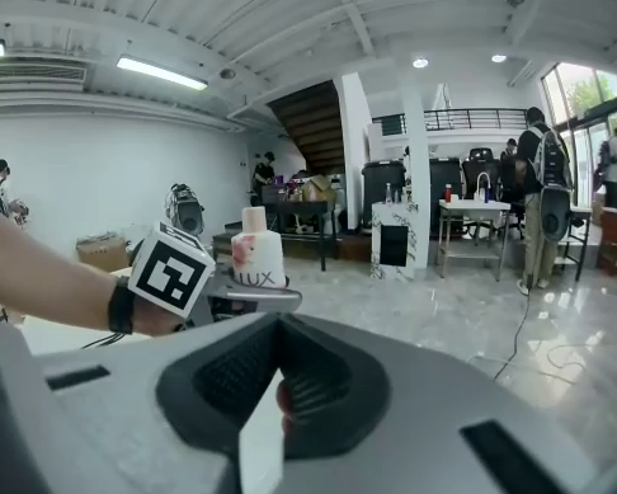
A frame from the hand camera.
[request] Which is nearest the camera out of pixel (231,178) and pixel (288,240)?
[reply] pixel (288,240)
[request] Which is nearest the camera out of pixel (210,141) and pixel (321,248)?
[reply] pixel (321,248)
[request] Which is nearest the camera out of pixel (444,227) and pixel (343,213)?
[reply] pixel (444,227)
[request] Tell me the distance from the viewpoint to pixel (164,149). Answer in feet. Just the number.
[reply] 8
